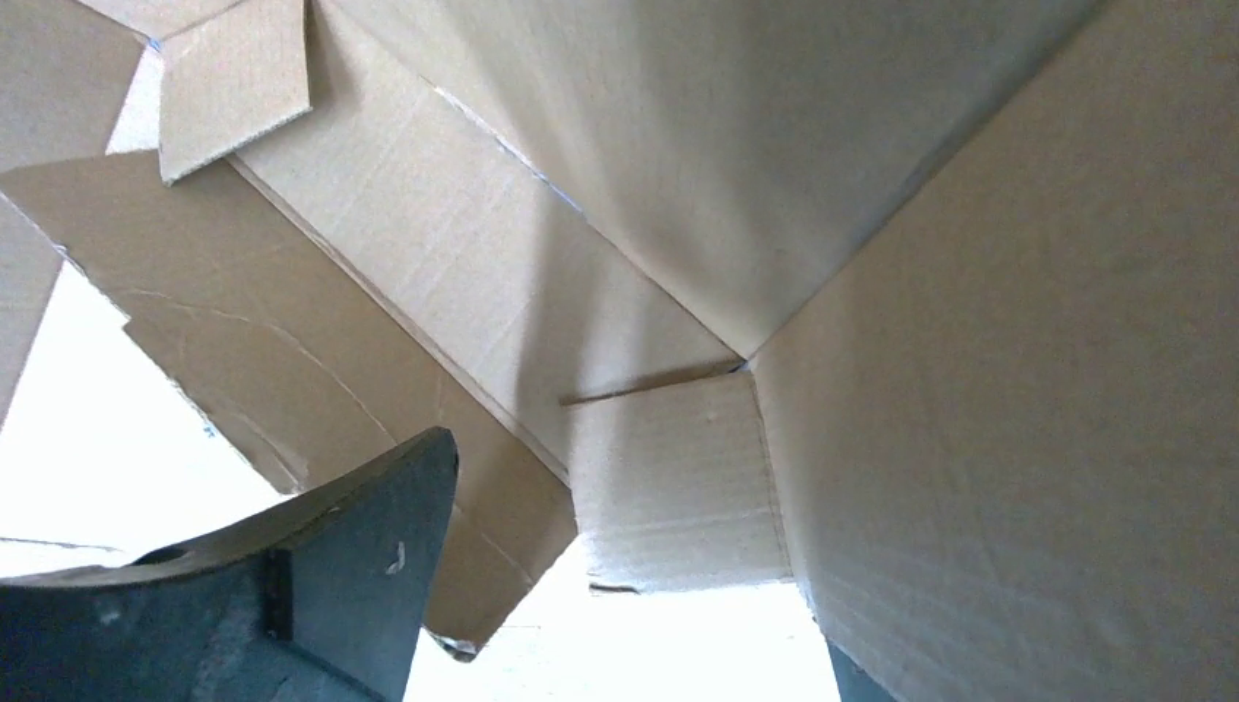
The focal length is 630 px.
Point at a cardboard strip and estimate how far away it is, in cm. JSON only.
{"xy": [668, 467], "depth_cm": 16.9}
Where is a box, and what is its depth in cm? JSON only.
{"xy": [772, 388], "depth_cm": 15.6}
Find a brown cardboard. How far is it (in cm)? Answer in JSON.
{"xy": [276, 344], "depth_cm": 16.9}
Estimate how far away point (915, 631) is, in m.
0.084
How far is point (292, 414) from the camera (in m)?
0.158
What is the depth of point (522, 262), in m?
0.189
